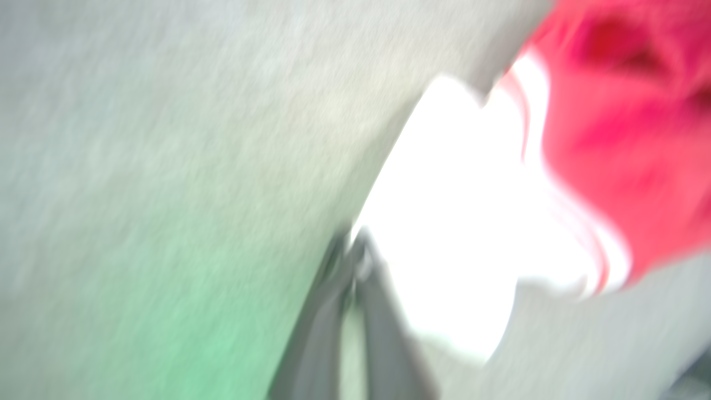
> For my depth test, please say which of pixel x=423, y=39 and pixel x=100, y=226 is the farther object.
pixel x=423, y=39
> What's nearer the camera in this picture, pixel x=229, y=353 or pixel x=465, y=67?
pixel x=229, y=353
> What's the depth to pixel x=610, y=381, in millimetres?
156 millimeters
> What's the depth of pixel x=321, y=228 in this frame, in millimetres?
103 millimeters
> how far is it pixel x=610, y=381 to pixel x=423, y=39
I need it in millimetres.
226 millimeters
